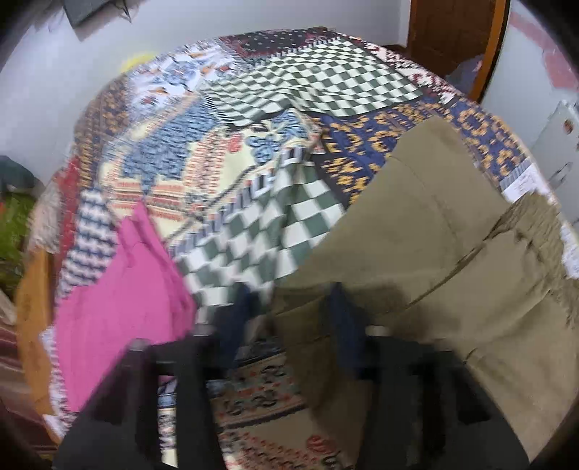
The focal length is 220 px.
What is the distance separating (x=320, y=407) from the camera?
0.091 metres

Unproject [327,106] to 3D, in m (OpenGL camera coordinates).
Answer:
(0.041, 0.141, -0.217)

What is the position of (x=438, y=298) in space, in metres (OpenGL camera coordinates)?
(0.077, -0.034, -0.094)

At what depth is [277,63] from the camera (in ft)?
0.875

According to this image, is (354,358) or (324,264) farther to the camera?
(324,264)

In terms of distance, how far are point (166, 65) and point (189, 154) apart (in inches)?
13.38

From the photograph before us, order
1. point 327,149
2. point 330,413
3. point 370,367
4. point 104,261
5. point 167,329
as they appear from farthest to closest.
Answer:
point 104,261 → point 327,149 → point 167,329 → point 330,413 → point 370,367

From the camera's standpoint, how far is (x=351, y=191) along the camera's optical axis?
0.480 feet

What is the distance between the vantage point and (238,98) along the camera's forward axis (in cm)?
21.7

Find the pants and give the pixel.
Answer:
[427, 260]

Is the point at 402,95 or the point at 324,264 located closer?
the point at 324,264

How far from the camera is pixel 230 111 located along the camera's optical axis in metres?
0.188

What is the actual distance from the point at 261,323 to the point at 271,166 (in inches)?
3.86

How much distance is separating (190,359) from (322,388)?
7.4 centimetres

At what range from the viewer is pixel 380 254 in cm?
11.4

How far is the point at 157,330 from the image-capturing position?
123mm

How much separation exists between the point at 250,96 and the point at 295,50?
0.562 ft

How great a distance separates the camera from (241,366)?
0.347 ft
